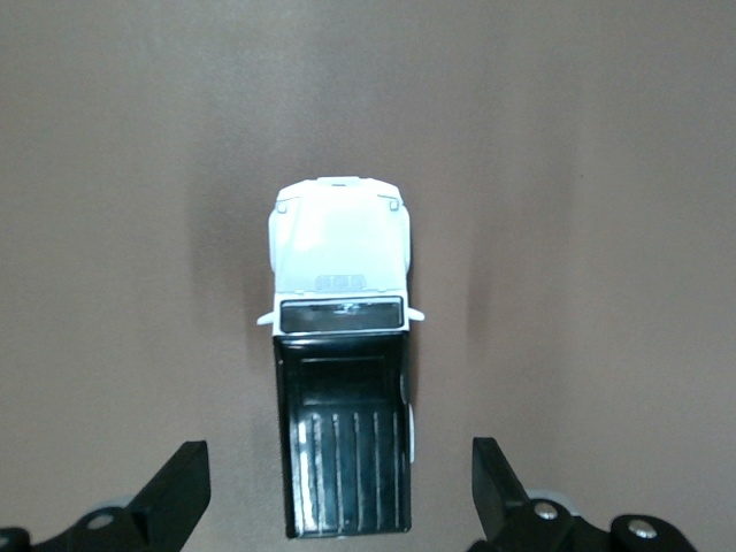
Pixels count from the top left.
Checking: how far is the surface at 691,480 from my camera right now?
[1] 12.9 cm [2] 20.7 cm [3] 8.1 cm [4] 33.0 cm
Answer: [2] 20.7 cm
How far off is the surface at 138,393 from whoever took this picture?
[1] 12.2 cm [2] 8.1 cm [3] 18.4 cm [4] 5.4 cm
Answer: [3] 18.4 cm
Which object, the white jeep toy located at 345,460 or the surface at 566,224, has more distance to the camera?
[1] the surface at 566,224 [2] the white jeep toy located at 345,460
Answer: [1] the surface at 566,224
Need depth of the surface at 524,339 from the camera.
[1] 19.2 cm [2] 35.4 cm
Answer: [1] 19.2 cm
